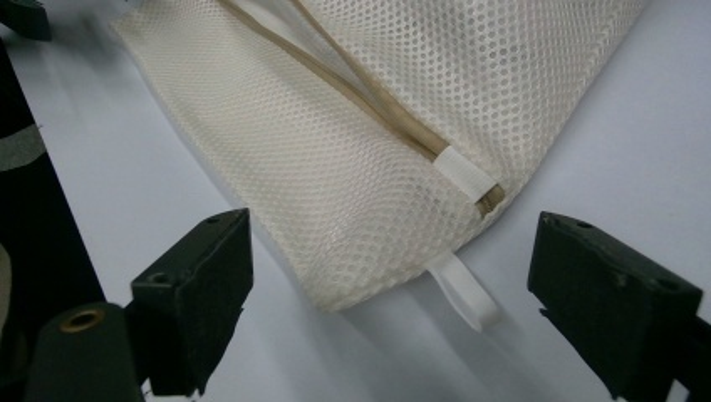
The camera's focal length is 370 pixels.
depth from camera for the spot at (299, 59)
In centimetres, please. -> 20.4 cm
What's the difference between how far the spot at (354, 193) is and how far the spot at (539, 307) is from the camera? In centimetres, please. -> 3.1 cm
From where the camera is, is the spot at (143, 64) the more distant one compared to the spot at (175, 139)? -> Yes
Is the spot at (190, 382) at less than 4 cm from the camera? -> No
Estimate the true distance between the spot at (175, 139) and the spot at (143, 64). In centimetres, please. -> 8.3 cm
